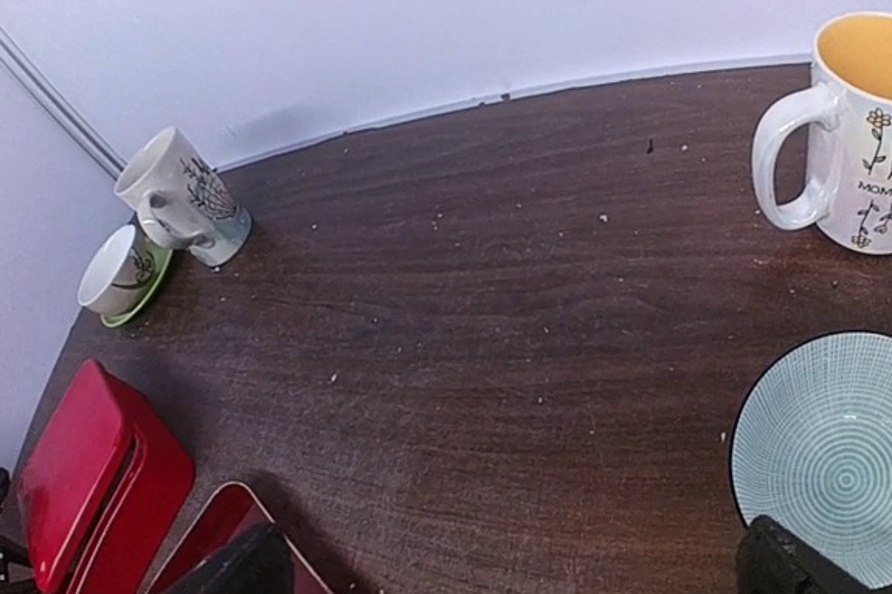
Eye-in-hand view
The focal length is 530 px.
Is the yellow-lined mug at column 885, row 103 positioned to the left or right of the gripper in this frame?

right

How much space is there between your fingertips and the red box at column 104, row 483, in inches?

14.9

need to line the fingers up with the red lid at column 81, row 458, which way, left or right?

left

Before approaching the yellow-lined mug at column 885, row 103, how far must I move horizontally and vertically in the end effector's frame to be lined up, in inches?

right 6.6, then up 3.3

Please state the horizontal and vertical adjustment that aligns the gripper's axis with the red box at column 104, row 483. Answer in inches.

left 11.9, then down 6.8

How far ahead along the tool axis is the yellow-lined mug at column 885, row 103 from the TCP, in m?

0.137

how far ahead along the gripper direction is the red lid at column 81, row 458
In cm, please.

16.8

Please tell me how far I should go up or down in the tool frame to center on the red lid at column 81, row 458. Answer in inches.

down 7.0

